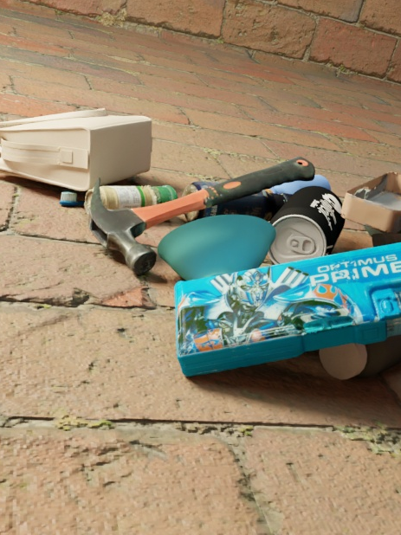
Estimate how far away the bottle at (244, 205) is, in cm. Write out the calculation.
Edges: (184, 219), (288, 195)
True size across the line of sight ≈ 13.9 cm
Size in the image = √((288 − 184)² + (219 − 195)²) = 107 px
Focal length ≈ 790 px
Depth = focal length × true size ÷ size in the image = 790 × 13.9 ÷ 107 = 102.6 cm
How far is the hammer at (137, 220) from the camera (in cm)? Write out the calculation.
Edges: (88, 203), (314, 174)
True size across the line of sight ≈ 26.9 cm
Size in the image = √((314 − 88)² + (203 − 174)²) = 228 px
Depth = focal length × true size ÷ size in the image = 790 × 26.9 ÷ 228 = 93.2 cm
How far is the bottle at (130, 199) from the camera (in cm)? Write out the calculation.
Edges: (85, 197), (177, 197)
True size across the line of sight ≈ 11.1 cm
Size in the image = 177 − 85 = 92 px
Depth = focal length × true size ÷ size in the image = 790 × 11.1 ÷ 92 = 95.3 cm
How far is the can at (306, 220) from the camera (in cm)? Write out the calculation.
Edges: (306, 187), (306, 259)
True size across the line of sight ≈ 8.8 cm
Size in the image = 259 − 187 = 72 px
Depth = focal length × true size ÷ size in the image = 790 × 8.8 ÷ 72 = 96.6 cm
